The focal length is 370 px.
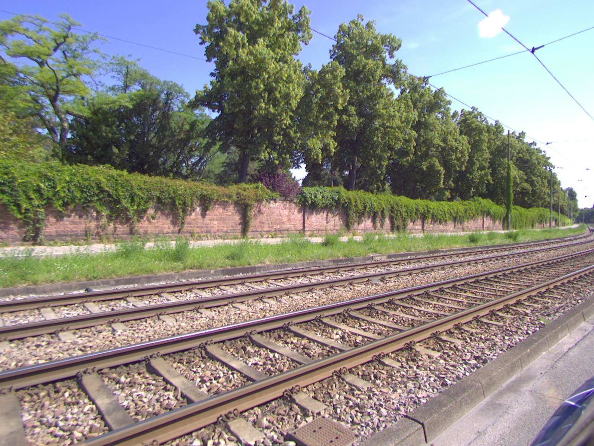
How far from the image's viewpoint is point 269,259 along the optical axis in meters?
10.2

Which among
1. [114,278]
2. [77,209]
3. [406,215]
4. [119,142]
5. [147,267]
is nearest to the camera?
[114,278]

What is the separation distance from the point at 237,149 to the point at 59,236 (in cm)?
1288

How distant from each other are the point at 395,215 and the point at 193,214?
16.7 m

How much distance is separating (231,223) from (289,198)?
13.3 ft

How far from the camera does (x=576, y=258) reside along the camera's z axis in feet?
50.8

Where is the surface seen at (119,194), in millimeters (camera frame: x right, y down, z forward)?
(-6660, -1016, 13551)

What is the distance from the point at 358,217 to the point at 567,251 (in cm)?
1127

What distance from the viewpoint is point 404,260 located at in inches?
510

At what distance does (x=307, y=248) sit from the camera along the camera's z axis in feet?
40.8

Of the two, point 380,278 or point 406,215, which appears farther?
point 406,215

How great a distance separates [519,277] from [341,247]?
17.5ft

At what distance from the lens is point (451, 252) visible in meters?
15.3

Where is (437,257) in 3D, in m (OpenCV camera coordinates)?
(5.38, 1.26, 14.46)

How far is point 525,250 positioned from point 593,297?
13.7m

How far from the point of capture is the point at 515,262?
13.3 m

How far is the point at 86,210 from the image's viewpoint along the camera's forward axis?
42.4ft

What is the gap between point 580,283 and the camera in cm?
921

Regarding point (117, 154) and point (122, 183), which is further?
point (117, 154)

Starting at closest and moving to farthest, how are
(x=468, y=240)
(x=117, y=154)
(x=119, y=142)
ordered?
(x=468, y=240), (x=119, y=142), (x=117, y=154)

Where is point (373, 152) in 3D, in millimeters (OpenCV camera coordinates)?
(6057, -5381, 29523)

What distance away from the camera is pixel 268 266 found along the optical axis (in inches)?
387

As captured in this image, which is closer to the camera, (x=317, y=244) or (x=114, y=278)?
(x=114, y=278)
